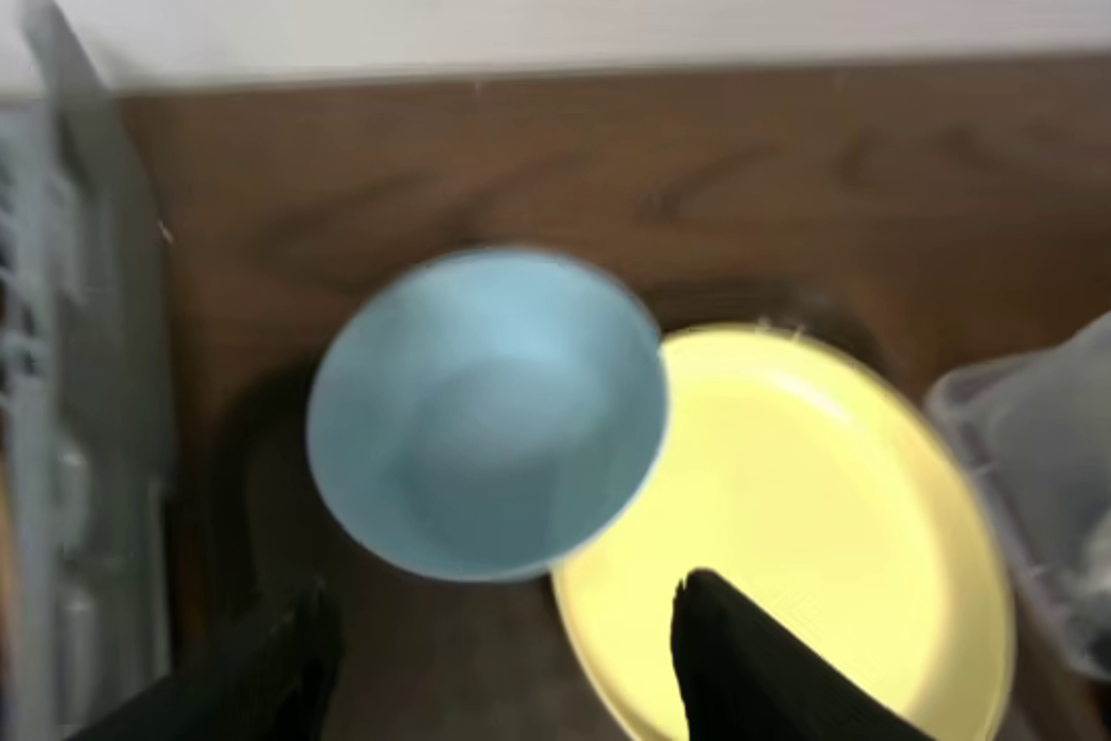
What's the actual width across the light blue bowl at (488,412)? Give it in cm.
about 12 centimetres

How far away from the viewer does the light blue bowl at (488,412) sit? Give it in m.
about 0.27 metres

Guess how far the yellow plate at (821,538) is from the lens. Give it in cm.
about 28 centimetres

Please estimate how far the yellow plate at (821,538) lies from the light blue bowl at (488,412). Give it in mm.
about 149 millimetres

